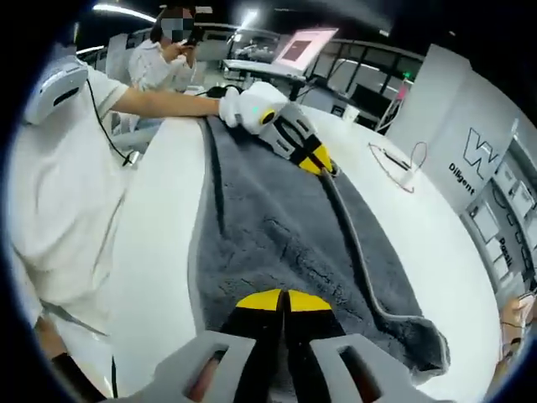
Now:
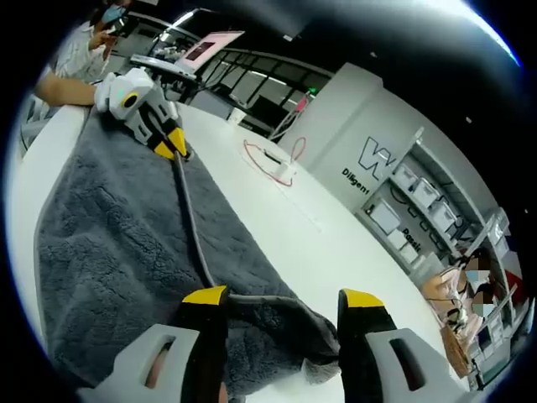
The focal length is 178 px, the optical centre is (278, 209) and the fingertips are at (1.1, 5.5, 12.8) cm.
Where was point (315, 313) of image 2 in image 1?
[439, 331]
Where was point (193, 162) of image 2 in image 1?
[340, 179]
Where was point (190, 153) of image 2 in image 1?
[335, 169]
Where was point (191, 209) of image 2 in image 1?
[356, 235]
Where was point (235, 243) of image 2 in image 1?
[388, 266]
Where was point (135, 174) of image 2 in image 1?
[291, 196]
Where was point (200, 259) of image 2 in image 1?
[366, 283]
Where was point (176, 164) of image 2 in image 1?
[328, 182]
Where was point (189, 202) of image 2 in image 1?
[352, 228]
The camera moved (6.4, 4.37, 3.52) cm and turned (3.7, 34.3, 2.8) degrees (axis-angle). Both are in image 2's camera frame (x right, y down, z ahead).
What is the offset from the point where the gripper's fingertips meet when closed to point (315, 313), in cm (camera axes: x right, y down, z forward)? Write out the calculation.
In image 1: (439, 331)
Lens distortion: too large to triangulate
Depth by eye ~ 12.1 cm
Right of the camera ~ 2.9 cm
Down from the camera ~ 8.2 cm
Offset = (right, down, depth) - fingertips = (2.9, 8.2, 12.1) - (1.1, 5.5, 12.8) = (1.8, 2.7, -0.7) cm
Between the fingers? no
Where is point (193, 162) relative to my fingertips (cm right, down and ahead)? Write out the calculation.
In image 1: (340, 179)
Lens distortion: too large to triangulate
Depth by eye ~ 26.3 cm
Right of the camera ~ -14.1 cm
Down from the camera ~ -7.8 cm
Offset = (right, down, depth) - fingertips = (-14.1, -7.8, 26.3) - (1.1, 5.5, 12.8) = (-15.2, -13.3, 13.5) cm
Between the fingers? no
